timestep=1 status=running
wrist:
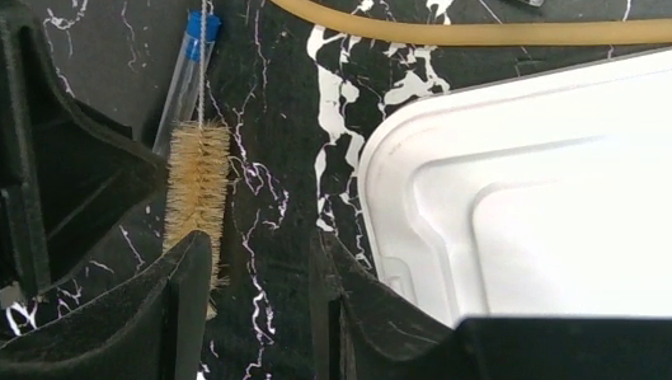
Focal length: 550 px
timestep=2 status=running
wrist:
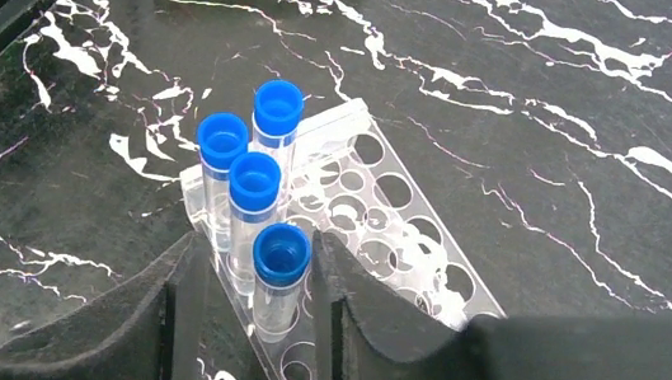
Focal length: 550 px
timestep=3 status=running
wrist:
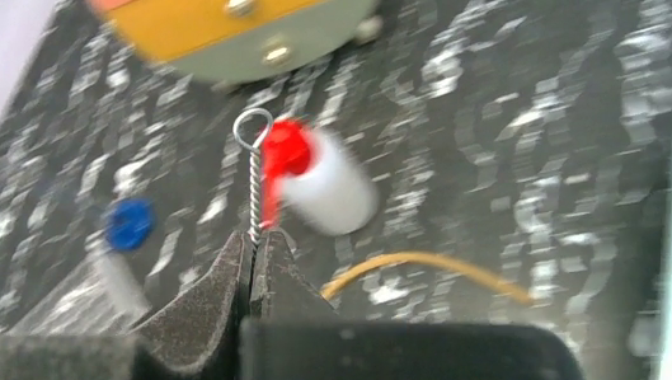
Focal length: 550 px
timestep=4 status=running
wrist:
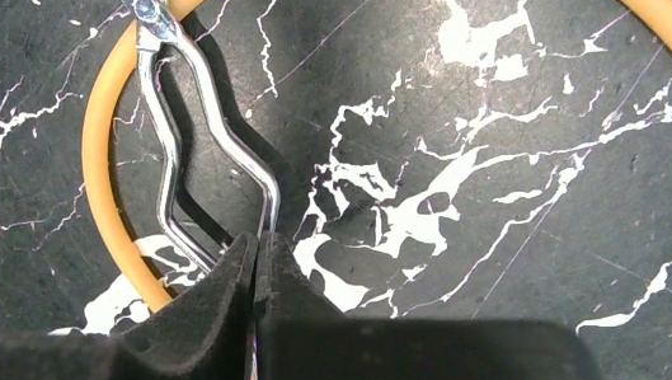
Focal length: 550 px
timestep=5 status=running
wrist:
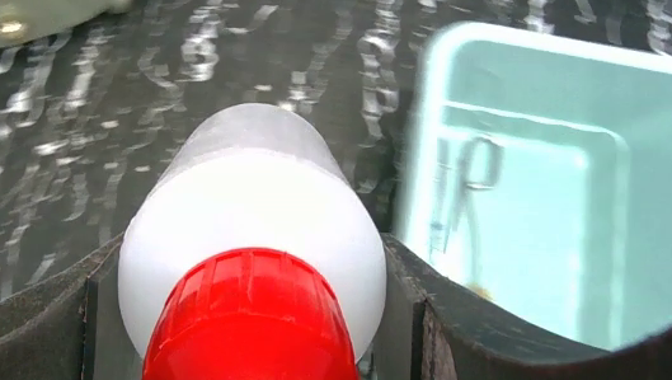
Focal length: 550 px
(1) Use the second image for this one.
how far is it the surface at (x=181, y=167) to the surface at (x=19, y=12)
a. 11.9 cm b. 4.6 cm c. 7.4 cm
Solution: a. 11.9 cm
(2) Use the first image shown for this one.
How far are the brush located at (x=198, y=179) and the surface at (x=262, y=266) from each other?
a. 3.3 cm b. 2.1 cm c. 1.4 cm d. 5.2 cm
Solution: d. 5.2 cm
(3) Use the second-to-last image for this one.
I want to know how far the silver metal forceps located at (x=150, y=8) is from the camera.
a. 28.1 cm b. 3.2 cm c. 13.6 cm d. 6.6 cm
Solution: c. 13.6 cm
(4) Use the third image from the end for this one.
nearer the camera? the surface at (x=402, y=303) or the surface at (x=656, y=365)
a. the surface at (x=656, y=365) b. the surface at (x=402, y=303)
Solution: a. the surface at (x=656, y=365)
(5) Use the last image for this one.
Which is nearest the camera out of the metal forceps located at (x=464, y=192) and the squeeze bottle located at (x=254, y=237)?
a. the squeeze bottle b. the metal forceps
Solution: a. the squeeze bottle
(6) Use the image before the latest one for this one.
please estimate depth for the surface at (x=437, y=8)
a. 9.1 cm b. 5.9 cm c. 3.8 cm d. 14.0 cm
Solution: d. 14.0 cm
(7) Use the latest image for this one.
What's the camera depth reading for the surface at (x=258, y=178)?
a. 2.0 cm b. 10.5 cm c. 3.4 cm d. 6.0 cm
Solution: b. 10.5 cm
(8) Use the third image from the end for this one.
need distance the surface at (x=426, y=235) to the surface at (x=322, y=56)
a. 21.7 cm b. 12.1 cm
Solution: a. 21.7 cm
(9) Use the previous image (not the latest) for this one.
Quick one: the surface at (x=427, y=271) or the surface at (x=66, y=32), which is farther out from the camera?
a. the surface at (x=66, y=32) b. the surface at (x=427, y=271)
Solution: b. the surface at (x=427, y=271)
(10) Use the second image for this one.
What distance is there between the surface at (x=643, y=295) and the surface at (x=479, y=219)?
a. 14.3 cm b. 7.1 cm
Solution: b. 7.1 cm
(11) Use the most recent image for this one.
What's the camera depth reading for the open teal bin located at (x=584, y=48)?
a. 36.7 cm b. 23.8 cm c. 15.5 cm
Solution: a. 36.7 cm
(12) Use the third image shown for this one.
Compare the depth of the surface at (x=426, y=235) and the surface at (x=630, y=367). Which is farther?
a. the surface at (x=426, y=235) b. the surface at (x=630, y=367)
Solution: a. the surface at (x=426, y=235)
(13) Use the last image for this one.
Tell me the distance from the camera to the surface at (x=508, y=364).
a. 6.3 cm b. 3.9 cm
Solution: a. 6.3 cm
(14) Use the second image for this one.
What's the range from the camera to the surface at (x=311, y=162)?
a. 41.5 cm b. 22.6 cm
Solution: b. 22.6 cm
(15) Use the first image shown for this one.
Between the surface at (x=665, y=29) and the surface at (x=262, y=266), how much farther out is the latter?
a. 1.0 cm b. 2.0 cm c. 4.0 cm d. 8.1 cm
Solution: d. 8.1 cm
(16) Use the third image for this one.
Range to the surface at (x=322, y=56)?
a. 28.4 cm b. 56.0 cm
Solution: b. 56.0 cm
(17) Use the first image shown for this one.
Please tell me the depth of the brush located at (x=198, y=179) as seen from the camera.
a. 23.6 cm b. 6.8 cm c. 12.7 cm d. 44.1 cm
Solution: a. 23.6 cm
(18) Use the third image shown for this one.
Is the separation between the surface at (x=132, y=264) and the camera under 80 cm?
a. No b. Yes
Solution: b. Yes
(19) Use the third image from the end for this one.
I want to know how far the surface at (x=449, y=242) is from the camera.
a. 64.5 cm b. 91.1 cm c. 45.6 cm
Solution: c. 45.6 cm
